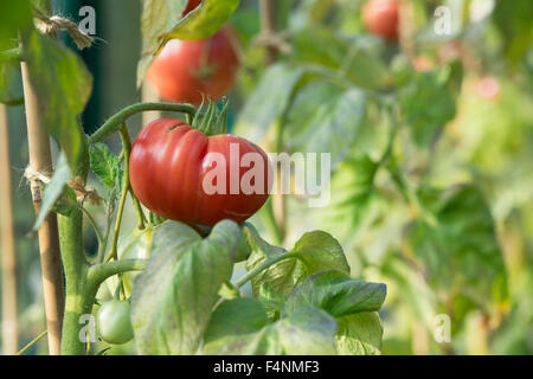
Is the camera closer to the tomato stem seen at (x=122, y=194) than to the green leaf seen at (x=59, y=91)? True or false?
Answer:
False
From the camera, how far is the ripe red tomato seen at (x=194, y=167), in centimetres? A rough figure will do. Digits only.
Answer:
71
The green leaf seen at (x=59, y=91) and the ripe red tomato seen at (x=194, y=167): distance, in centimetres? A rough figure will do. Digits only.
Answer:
13
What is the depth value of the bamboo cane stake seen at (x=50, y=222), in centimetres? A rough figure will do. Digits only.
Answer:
71
